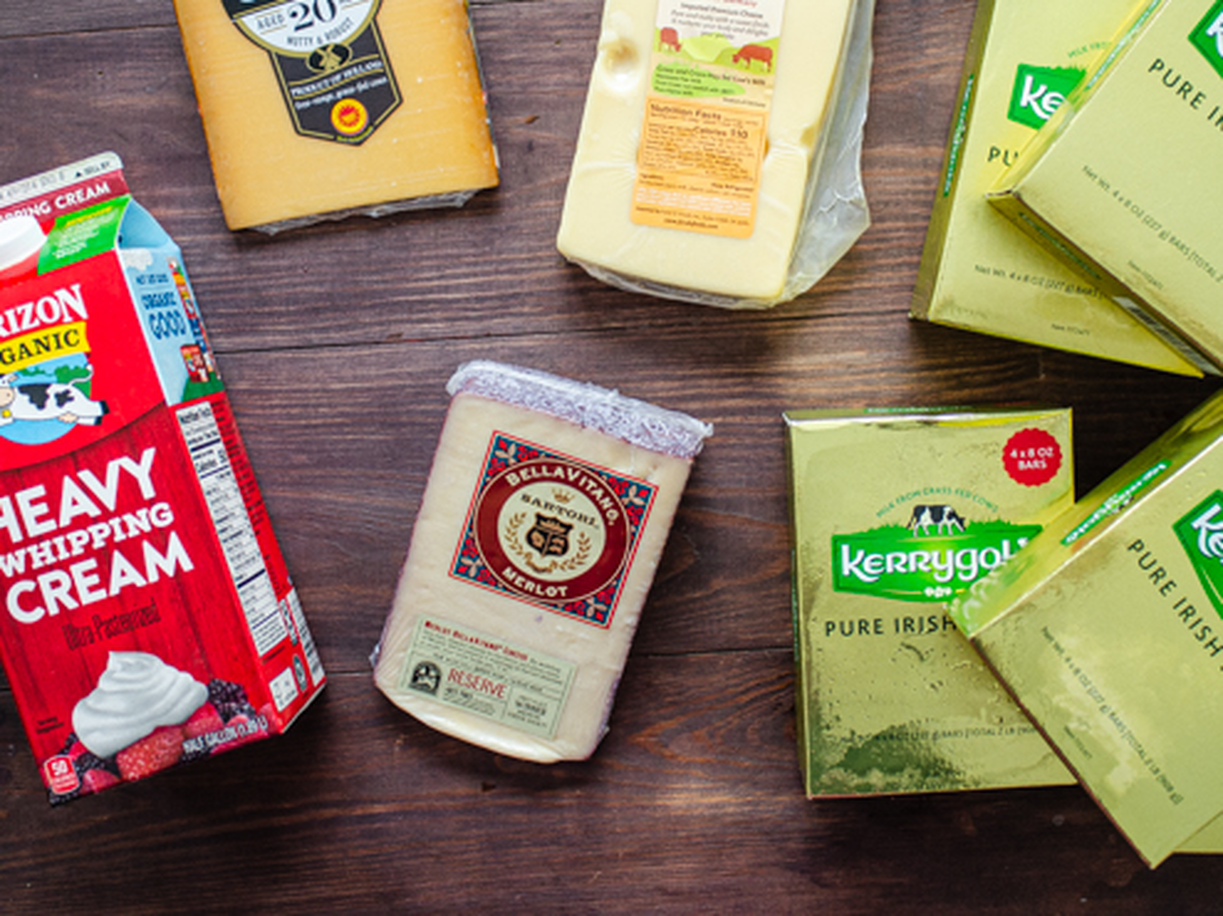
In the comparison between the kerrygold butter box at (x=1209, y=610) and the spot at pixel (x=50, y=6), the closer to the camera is the kerrygold butter box at (x=1209, y=610).
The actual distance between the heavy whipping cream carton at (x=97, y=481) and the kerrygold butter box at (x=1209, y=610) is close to 40.8 cm.
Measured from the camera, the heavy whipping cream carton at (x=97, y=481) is 41.1 cm away.
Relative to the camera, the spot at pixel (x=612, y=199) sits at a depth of 45.1 cm.
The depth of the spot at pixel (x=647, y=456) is 43.9 cm.
